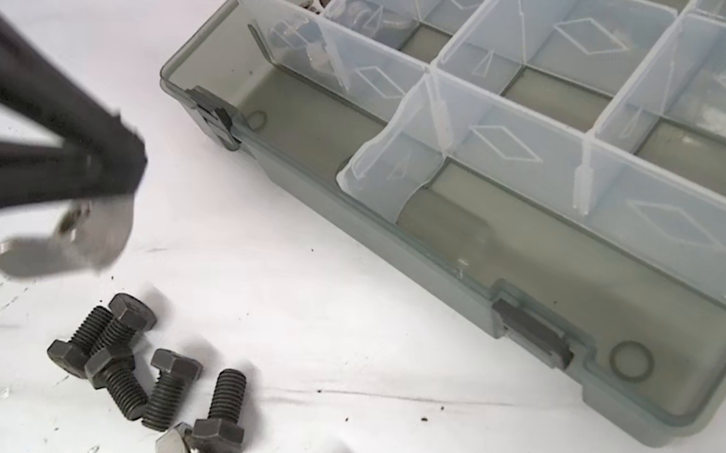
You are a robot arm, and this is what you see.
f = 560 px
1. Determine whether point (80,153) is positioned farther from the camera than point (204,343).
no
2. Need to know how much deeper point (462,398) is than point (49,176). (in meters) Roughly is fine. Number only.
0.06
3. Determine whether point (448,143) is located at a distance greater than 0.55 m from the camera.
no
